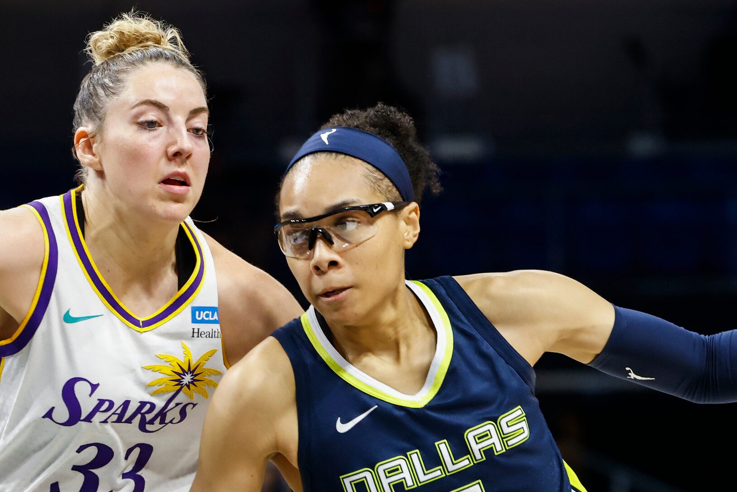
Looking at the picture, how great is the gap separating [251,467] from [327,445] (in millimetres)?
164

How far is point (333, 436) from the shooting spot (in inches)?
224

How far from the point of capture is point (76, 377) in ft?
20.6

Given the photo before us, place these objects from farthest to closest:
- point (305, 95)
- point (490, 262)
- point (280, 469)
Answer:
1. point (305, 95)
2. point (490, 262)
3. point (280, 469)

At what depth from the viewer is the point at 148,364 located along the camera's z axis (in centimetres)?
639

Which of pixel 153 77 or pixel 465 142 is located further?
pixel 465 142

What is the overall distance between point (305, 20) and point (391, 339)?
2206 cm

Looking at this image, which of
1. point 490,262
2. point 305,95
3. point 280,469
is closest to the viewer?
point 280,469

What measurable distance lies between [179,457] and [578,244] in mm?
16148

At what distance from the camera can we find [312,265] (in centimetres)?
577

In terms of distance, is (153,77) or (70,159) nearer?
(153,77)

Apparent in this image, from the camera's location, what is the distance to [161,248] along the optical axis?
262 inches

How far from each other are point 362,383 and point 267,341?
0.26m

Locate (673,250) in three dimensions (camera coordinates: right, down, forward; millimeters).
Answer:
(2565, 36, 23205)

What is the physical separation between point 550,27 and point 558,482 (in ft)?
75.0

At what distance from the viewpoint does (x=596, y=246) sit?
74.9ft

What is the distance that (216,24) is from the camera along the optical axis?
27975 mm

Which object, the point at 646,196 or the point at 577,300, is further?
the point at 646,196

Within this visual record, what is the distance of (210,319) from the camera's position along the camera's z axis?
6.60 m

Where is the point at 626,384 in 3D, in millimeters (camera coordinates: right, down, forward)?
(1982, 1064, 21178)

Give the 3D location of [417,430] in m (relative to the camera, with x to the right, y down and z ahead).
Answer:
(0.10, 0.38, 5.71)

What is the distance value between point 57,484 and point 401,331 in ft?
3.08

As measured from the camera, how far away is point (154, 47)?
6792mm
